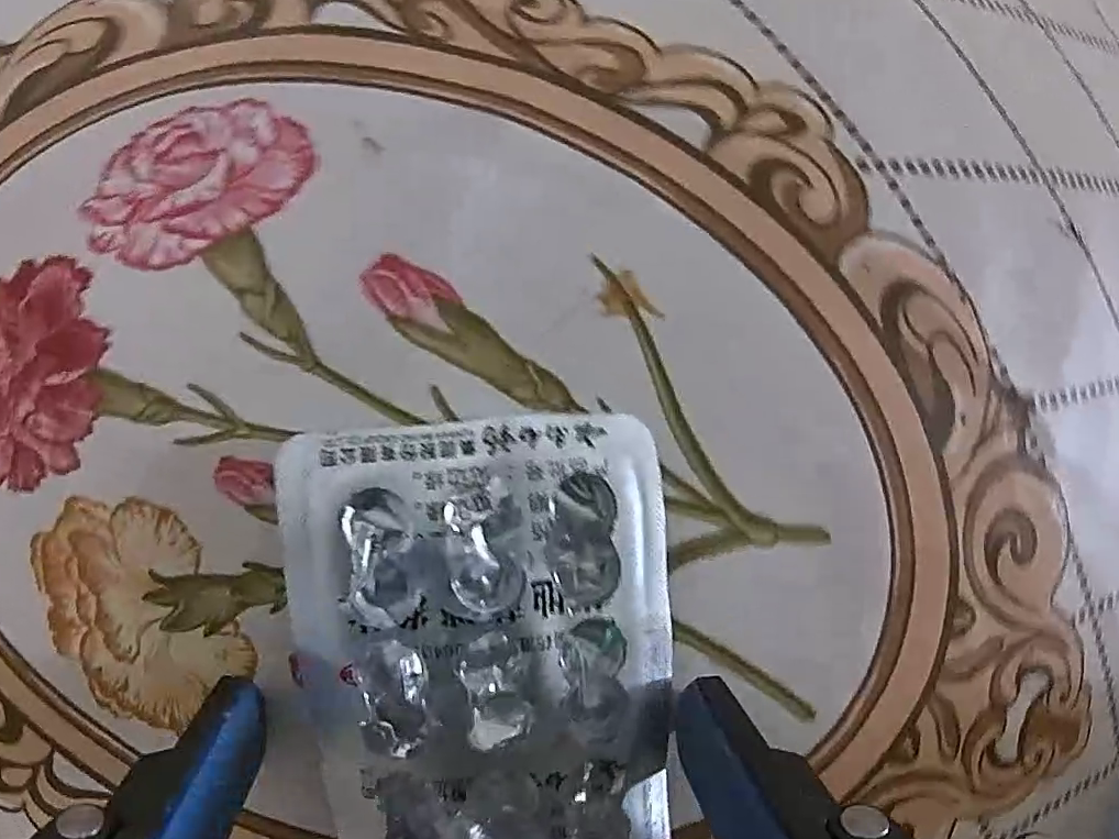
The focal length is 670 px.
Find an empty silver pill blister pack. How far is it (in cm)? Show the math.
Pixel: (480, 682)
Edge pixels: (314, 713), (670, 680)
Size in the image = √((670 − 314)² + (713 − 680)²) = 358 px
Actual size ≈ 6.3 cm
Distance = focal length × actual size ÷ size in the image = 670 × 6.3 ÷ 358 = 11.8 cm
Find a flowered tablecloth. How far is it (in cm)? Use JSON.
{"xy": [463, 197], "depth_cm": 11.4}
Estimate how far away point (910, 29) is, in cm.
11.2
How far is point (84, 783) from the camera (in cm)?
11.8
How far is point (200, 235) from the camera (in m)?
0.113
